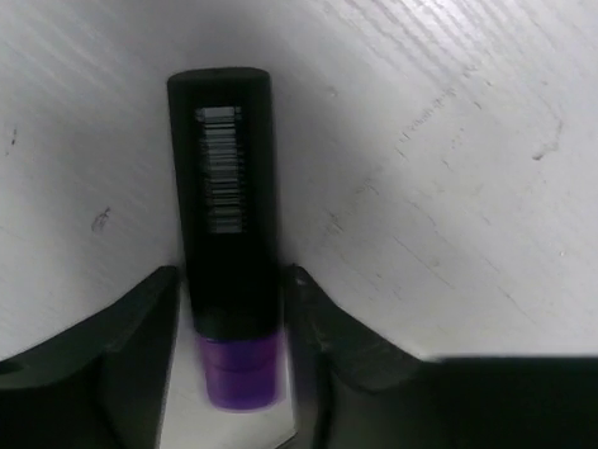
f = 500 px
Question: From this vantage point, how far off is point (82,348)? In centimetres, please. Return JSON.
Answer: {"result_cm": 8.6}

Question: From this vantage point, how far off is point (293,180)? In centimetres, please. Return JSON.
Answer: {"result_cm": 13.3}

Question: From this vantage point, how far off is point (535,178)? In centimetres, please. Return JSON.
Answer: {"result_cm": 13.9}

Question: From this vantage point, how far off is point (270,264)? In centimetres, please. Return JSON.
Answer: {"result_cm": 13.2}

